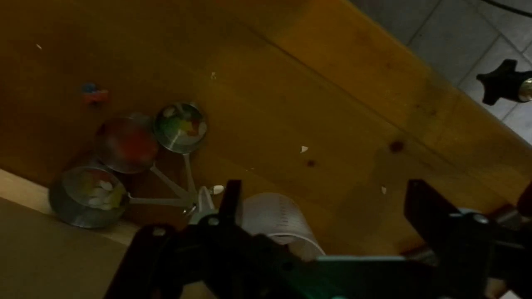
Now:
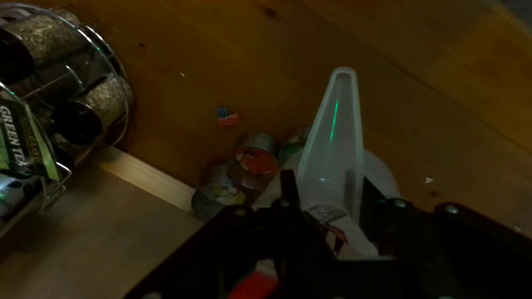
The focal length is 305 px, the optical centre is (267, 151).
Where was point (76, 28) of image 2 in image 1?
out of view
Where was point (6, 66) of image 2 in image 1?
out of view
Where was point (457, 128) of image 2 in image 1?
[316, 92]
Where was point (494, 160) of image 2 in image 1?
[351, 122]
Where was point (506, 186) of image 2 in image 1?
[366, 147]
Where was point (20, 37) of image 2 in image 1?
out of view
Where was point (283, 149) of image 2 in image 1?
[157, 122]
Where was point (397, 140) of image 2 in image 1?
[269, 108]
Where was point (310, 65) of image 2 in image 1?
[178, 33]
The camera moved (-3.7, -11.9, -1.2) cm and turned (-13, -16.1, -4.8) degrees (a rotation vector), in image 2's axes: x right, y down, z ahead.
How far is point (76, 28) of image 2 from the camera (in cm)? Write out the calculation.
Same point in image 1: out of view, so can't triangulate
Depth by eye ≈ 31.4 cm
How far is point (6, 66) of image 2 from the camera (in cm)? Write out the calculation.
Same point in image 1: out of view, so can't triangulate
Depth by eye ≈ 25.7 cm
